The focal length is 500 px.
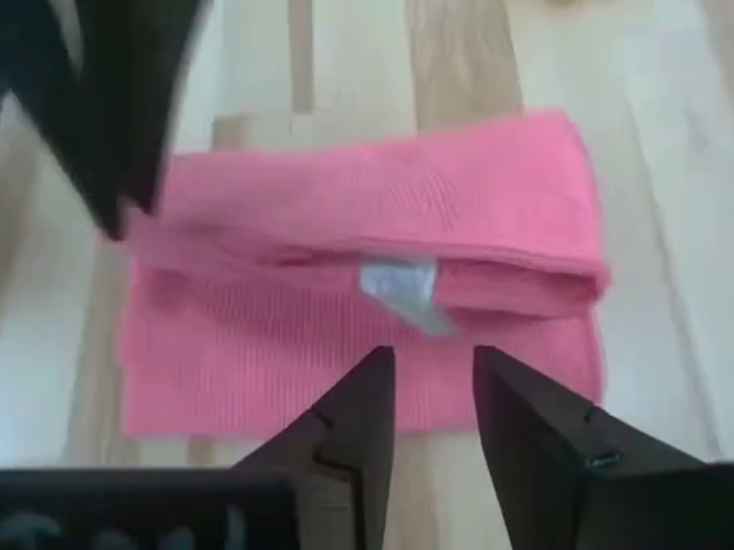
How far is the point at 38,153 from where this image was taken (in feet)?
0.72

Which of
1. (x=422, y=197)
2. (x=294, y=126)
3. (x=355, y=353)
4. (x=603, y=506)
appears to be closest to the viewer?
(x=603, y=506)

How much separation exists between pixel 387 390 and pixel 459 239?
6.1cm

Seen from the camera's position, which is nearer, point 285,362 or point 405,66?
point 285,362

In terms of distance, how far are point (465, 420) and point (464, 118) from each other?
4.86 inches

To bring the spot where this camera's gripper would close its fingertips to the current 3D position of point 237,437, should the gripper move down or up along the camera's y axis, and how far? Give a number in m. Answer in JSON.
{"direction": "down", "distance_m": 0.036}

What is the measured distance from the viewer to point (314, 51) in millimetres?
227

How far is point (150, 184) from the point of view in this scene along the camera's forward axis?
12.0cm

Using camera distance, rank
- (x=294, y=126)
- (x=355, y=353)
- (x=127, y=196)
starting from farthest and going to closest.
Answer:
(x=294, y=126) → (x=355, y=353) → (x=127, y=196)

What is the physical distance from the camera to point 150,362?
18.0 cm

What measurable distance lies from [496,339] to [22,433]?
167 millimetres

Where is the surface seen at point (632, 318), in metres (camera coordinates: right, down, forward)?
(0.095, 0.016, 0.173)

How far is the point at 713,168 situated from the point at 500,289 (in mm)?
121

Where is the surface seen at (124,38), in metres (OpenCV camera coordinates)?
(-0.047, -0.046, 0.098)

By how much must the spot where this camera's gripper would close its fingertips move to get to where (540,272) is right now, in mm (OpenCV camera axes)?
(35, -20, 32)

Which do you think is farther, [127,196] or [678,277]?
[678,277]

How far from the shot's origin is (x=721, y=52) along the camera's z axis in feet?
0.69

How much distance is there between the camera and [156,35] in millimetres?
101

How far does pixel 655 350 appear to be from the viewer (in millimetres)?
168

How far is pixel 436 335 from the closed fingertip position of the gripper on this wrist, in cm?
5.8

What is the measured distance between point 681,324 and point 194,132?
207mm

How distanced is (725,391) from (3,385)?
0.830ft

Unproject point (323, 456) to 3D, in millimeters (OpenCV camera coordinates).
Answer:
(-5, 22, 61)

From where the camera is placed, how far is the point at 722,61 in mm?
209

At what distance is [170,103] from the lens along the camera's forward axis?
0.366ft

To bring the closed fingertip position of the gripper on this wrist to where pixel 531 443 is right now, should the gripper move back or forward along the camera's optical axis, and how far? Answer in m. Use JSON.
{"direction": "back", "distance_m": 0.036}

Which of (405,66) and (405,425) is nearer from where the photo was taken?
(405,425)
